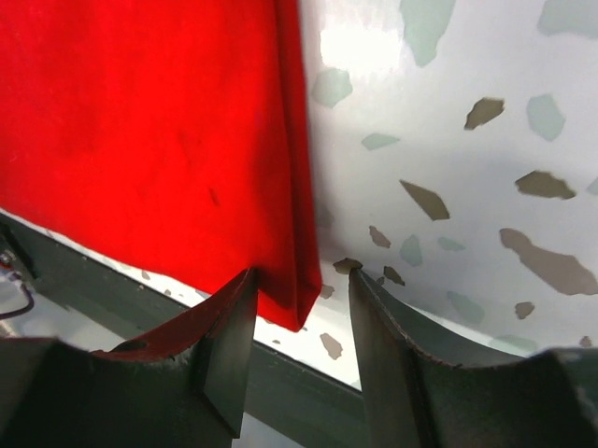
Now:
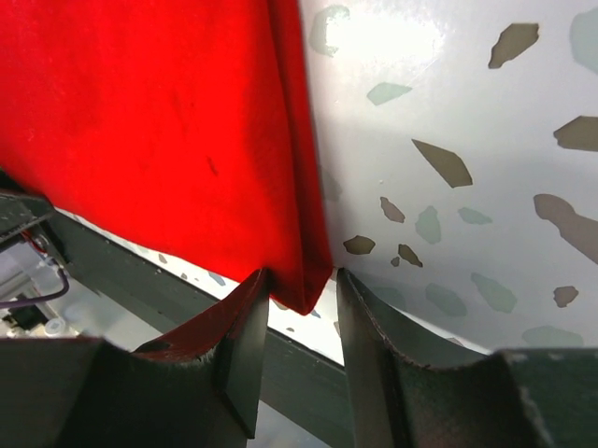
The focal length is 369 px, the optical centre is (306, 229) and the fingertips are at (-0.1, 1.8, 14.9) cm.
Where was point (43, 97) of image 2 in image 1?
[36, 122]
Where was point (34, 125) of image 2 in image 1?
[19, 147]
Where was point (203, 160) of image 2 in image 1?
[203, 191]
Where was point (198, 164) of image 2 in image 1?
[200, 194]
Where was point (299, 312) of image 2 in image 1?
[289, 323]
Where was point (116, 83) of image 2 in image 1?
[120, 117]
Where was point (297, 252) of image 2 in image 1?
[291, 267]
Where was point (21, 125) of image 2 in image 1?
[4, 145]
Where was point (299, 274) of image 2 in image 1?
[293, 287]
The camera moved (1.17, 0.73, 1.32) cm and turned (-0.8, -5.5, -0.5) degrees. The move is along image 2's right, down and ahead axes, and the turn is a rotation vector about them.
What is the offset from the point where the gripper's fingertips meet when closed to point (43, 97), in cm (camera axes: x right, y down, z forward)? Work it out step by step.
In image 1: (36, 122)
Lens distortion: small
With the camera's turn undone = (36, 122) rotated by (0.8, 5.5, 0.5) degrees = (87, 121)
Disparity in x = 87 − 43 = 44 px
Pixels from centre = 87 − 306 = -219 px
Depth = (focal length × move right − pixels from centre × move ahead) ÷ disparity = (369 × 1.17 − (-219) × 1.32) ÷ 44 = (431.73 − (-289.08)) ÷ 44 = 720.81 ÷ 44 = 16.4 cm
Right of the camera ≈ -11.9 cm
Down from the camera ≈ -6.0 cm
Offset = (right, down, depth) − fingertips = (-11.9, -6.0, 16.4) − (-0.1, 1.8, 14.9) = (-11.8, -7.8, 1.5) cm
Between the fingers? no
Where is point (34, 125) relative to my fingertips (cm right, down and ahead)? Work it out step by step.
In image 1: (19, 147)
Lens distortion: small
With the camera's turn undone = (19, 147) rotated by (0.8, 5.5, 0.5) degrees = (72, 145)
Disparity in x = 72 − 34 = 38 px
Pixels from centre = 72 − 306 = -234 px
Depth = (focal length × move right − pixels from centre × move ahead) ÷ disparity = (369 × 1.17 − (-234) × 1.32) ÷ 38 = (431.73 − (-308.88)) ÷ 38 = 740.61 ÷ 38 = 19.5 cm
Right of the camera ≈ -14.6 cm
Down from the camera ≈ -5.6 cm
Offset = (right, down, depth) − fingertips = (-14.6, -5.6, 19.5) − (-0.1, 1.8, 14.9) = (-14.5, -7.4, 4.6) cm
Between the fingers? no
